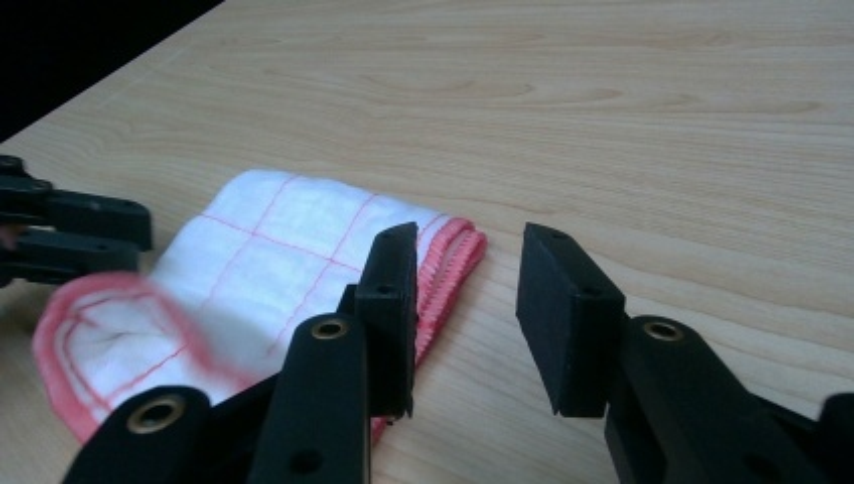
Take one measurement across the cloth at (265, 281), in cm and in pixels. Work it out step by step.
True size ≈ 17.6 cm
Edges: (35, 336), (476, 232)
Apparent size = √((476 − 35)² + (336 − 232)²) = 453 px
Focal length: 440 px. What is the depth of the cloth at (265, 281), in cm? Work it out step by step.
Depth = focal length × true size / apparent size = 440 × 17.6 / 453 = 17.1 cm
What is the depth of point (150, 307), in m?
0.177
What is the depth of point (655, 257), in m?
0.165
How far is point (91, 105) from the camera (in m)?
0.468
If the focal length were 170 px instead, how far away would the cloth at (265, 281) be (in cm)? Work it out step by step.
Depth = focal length × true size / apparent size = 170 × 17.6 / 453 = 6.6 cm
